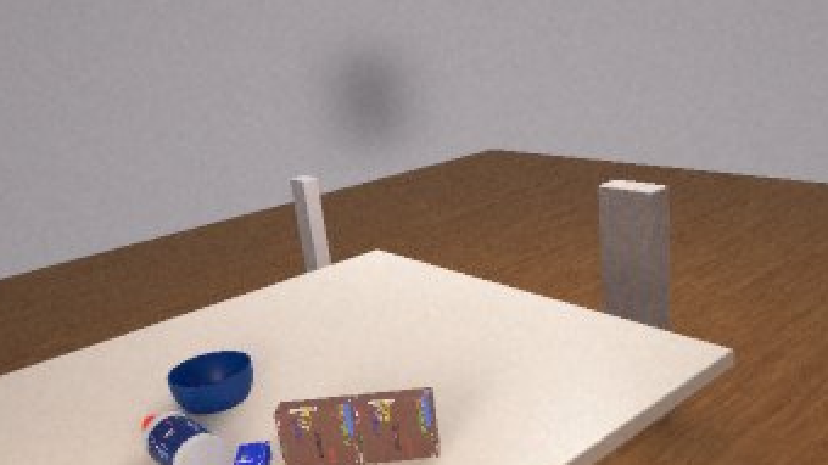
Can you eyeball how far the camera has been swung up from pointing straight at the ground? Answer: ~74°
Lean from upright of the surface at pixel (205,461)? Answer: ~0°
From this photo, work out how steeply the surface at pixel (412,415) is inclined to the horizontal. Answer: ~90°
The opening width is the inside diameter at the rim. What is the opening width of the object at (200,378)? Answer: ~4.7 inches
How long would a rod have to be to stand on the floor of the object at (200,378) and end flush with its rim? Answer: ~1.9 inches
